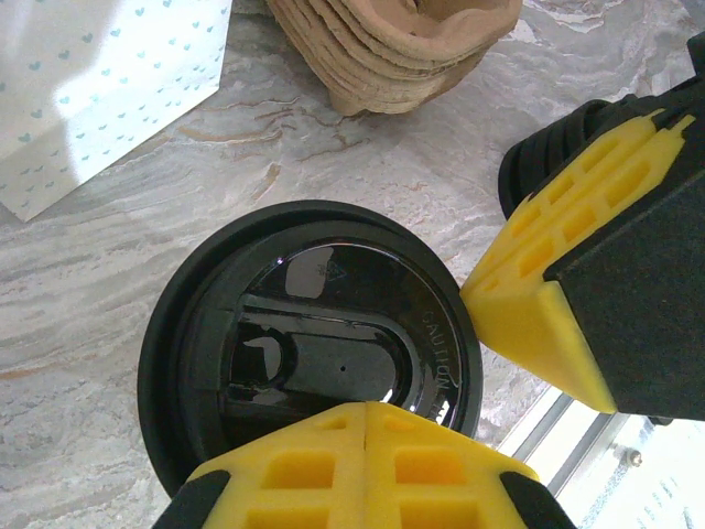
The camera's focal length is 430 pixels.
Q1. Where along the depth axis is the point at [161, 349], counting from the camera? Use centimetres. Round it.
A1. 9

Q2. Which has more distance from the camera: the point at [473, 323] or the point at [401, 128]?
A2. point at [401, 128]

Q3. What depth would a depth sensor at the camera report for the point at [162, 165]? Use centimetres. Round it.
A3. 21

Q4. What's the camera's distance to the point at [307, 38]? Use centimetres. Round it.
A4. 19

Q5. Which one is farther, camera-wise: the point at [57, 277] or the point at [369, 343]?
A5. point at [57, 277]

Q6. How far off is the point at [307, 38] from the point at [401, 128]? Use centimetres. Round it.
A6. 9

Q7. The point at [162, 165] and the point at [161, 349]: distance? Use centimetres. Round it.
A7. 14

